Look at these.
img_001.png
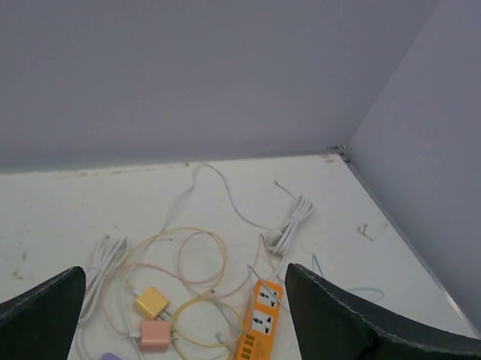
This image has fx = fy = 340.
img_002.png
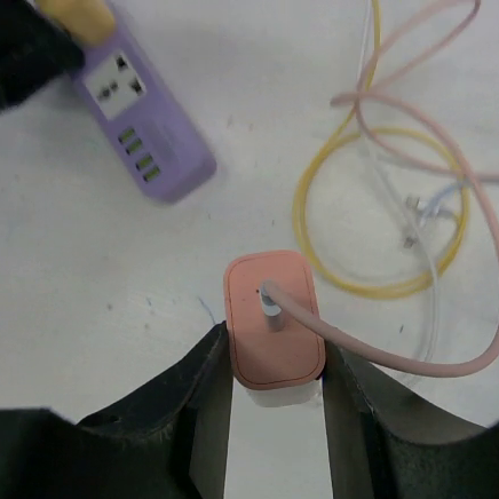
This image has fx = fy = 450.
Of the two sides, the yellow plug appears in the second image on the left.
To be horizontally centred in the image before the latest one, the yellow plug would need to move right.
